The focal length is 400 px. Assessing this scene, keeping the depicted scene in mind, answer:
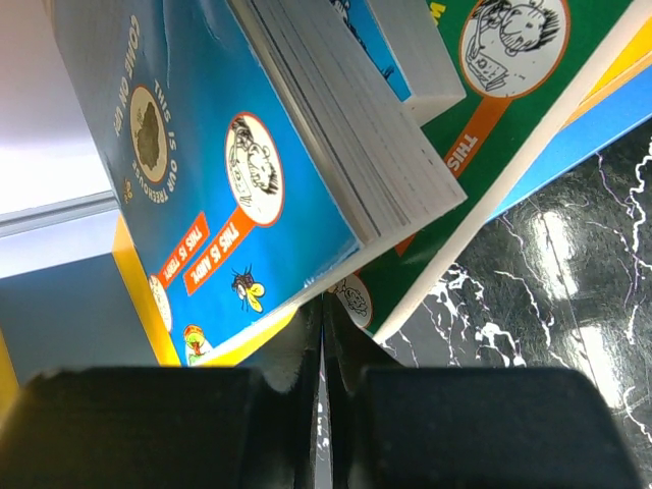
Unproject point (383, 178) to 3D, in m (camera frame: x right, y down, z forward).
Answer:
(0.012, -0.015, 0.087)

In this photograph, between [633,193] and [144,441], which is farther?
[633,193]

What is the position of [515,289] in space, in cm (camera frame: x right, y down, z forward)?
(13.5, 3.0, 28.8)

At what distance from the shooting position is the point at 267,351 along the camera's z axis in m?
0.090

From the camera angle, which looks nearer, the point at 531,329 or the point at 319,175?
the point at 319,175

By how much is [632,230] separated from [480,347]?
0.143m

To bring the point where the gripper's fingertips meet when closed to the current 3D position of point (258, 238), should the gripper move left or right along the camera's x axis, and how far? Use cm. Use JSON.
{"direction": "left", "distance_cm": 1.9}

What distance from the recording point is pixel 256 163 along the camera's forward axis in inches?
4.17

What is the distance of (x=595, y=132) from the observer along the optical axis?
211 mm

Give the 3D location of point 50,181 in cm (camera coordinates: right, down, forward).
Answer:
(-41.2, -9.9, 58.1)

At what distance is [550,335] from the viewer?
28.1 centimetres

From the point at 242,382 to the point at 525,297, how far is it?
293mm

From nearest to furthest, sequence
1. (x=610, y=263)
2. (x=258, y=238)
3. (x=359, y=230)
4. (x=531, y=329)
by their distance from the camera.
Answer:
(x=359, y=230) → (x=258, y=238) → (x=610, y=263) → (x=531, y=329)

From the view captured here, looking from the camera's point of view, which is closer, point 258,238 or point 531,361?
point 258,238

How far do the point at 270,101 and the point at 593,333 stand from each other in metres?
0.266

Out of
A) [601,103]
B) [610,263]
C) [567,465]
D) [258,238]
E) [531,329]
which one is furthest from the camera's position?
[531,329]

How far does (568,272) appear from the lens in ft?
0.848

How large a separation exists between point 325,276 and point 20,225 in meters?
0.698

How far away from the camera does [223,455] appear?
30 mm

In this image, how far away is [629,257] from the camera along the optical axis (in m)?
0.232

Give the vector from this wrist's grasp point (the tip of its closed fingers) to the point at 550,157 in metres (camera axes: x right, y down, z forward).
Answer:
(0.129, -0.072, 0.079)

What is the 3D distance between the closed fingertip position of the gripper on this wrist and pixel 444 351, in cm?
23.9

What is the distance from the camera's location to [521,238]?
0.896 ft

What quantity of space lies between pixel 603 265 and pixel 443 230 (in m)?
0.193

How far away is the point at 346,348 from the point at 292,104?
0.057 m

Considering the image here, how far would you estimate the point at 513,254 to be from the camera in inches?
11.03

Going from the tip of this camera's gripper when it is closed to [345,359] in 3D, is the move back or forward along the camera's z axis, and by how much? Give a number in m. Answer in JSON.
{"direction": "back", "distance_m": 0.065}
